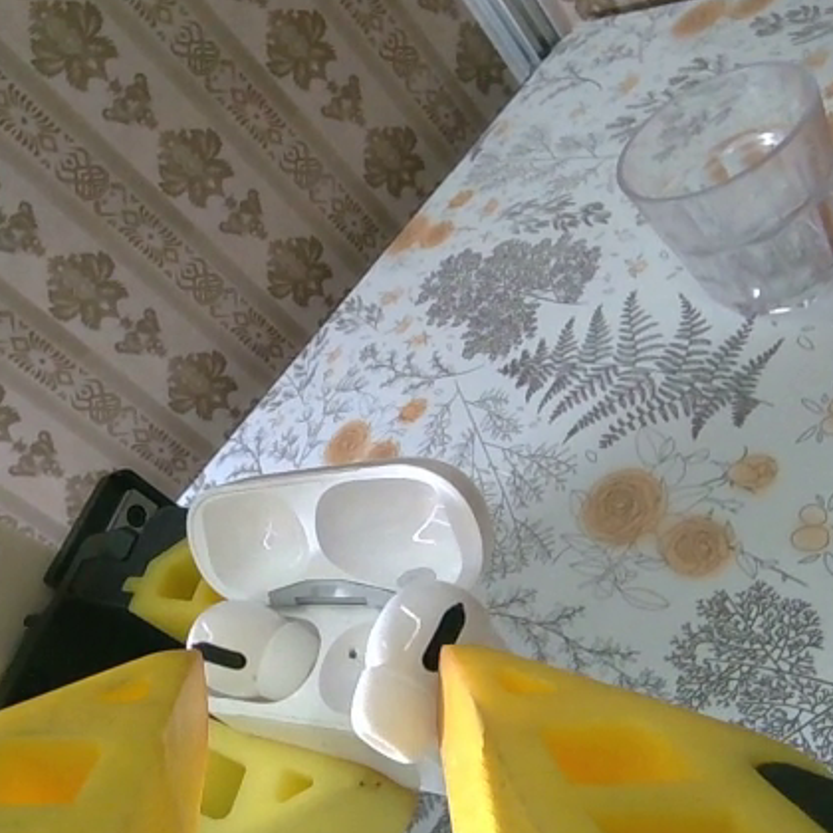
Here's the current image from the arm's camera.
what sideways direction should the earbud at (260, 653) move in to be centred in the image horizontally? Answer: right
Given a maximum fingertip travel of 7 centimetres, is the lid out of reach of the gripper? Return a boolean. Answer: false
